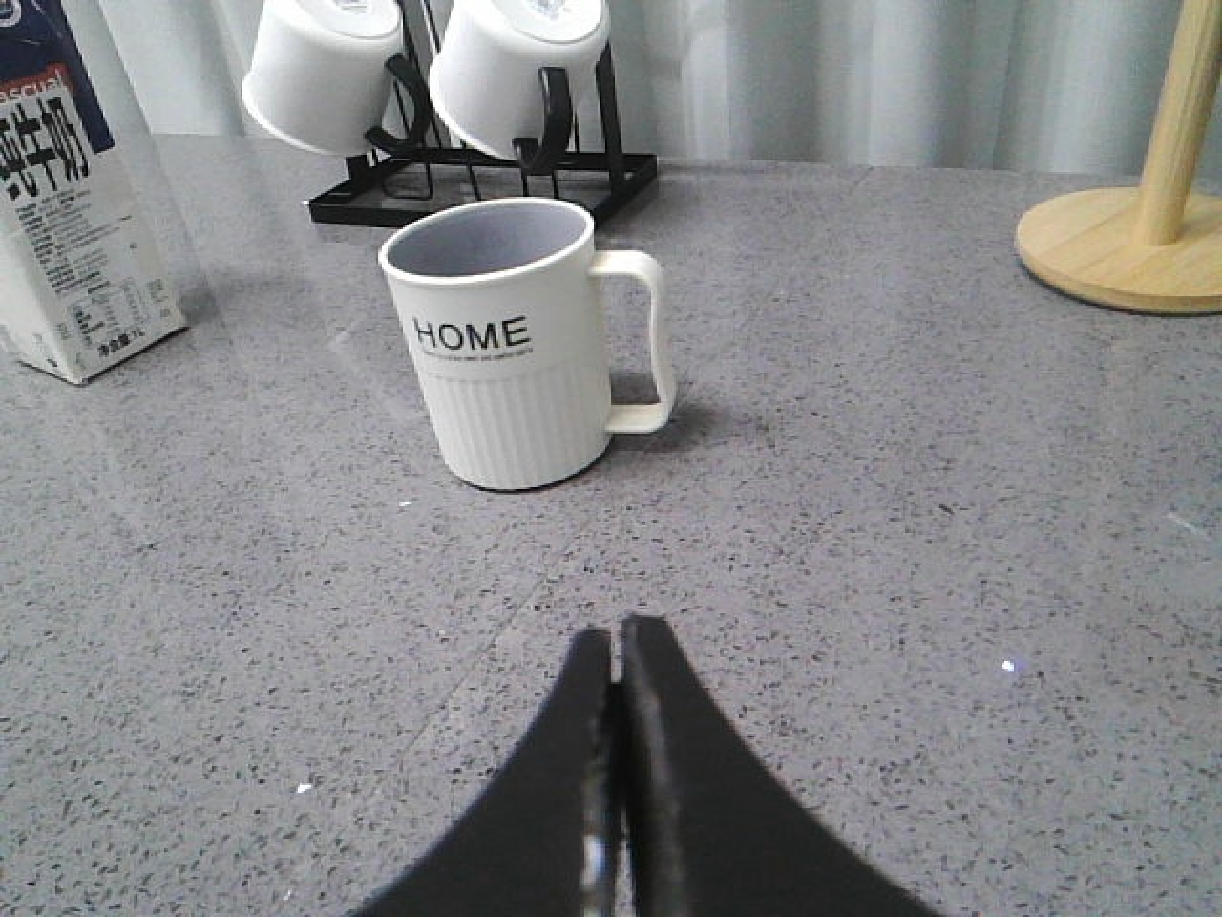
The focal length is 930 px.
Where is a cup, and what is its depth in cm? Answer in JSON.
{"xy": [493, 291], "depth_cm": 32.2}
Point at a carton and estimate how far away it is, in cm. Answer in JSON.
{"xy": [86, 295], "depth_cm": 50.2}
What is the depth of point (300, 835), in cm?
25.6
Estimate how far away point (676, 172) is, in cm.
68.2
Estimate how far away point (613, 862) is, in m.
0.076
